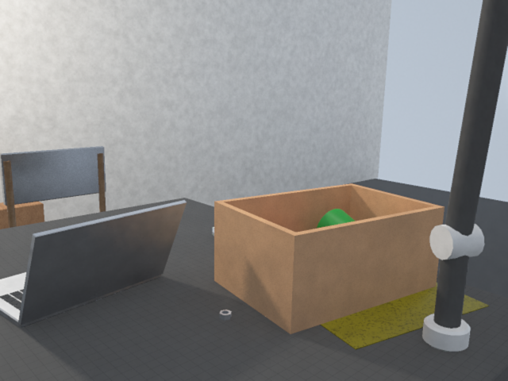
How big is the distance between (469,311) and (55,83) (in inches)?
123.24

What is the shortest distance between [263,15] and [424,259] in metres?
3.88

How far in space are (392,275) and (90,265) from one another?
55.4cm

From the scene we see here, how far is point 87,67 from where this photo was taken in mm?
3443

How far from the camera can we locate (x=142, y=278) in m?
0.98

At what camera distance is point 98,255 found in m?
0.85

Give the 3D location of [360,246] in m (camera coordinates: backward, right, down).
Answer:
(-0.858, 0.188, 0.099)

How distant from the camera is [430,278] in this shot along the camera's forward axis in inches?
39.13

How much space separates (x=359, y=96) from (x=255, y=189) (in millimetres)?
1834

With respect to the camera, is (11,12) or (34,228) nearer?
(34,228)

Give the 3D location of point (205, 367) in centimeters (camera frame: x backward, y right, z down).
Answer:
(-70.9, -7.0, 25.7)

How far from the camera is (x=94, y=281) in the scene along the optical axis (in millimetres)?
878

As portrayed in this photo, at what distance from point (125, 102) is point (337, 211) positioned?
295.3cm

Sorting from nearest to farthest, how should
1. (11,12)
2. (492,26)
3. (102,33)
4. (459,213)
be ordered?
(492,26) → (459,213) → (11,12) → (102,33)

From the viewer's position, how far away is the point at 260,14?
4415 mm

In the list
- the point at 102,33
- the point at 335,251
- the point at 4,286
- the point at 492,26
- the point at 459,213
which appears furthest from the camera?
the point at 102,33

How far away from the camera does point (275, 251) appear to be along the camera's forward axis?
817mm

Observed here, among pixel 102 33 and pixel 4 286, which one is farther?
pixel 102 33

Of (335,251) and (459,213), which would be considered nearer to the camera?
(459,213)

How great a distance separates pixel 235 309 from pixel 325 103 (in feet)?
14.94

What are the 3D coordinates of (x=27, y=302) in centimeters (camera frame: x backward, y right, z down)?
(-78.5, -36.5, 18.0)

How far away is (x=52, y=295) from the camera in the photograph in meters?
0.82

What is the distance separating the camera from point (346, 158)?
5.65m
